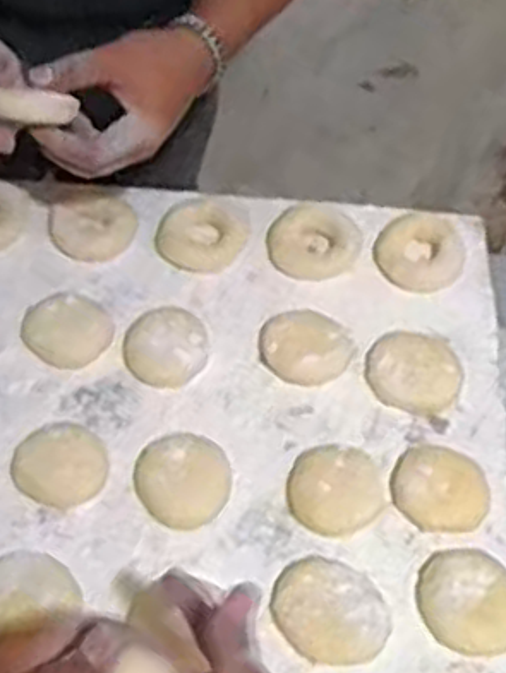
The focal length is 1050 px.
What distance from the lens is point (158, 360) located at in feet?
2.515

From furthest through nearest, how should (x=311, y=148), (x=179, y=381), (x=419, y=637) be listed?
(x=311, y=148)
(x=179, y=381)
(x=419, y=637)

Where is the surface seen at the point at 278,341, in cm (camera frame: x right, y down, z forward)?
(1.8, 0.4, 79.0)

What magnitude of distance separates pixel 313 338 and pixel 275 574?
18.1 cm

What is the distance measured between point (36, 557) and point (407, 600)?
0.242 meters

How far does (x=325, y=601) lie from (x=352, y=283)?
10.99 inches

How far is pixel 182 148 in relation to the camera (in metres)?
1.110

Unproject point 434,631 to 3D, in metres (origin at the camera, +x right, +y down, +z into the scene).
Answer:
(0.114, 0.188, 0.682)

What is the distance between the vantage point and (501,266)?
199.5cm

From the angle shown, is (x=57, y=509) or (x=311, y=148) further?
(x=311, y=148)

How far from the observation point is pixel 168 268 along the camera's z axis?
847 millimetres

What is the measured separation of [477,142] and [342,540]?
120.6cm

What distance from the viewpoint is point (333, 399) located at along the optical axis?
2.570 ft

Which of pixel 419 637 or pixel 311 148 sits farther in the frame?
pixel 311 148

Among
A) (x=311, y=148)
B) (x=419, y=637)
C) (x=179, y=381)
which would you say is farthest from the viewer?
(x=311, y=148)

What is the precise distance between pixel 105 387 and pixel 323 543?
0.197 meters

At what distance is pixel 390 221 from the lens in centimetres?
89.5

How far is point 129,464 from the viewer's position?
2.385 feet

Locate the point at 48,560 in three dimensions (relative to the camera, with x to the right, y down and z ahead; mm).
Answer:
(-130, 143, 661)

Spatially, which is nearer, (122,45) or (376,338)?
(122,45)

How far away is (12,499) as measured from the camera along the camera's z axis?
0.705 m

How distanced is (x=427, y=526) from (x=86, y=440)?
239mm

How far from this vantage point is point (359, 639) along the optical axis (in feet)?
2.186
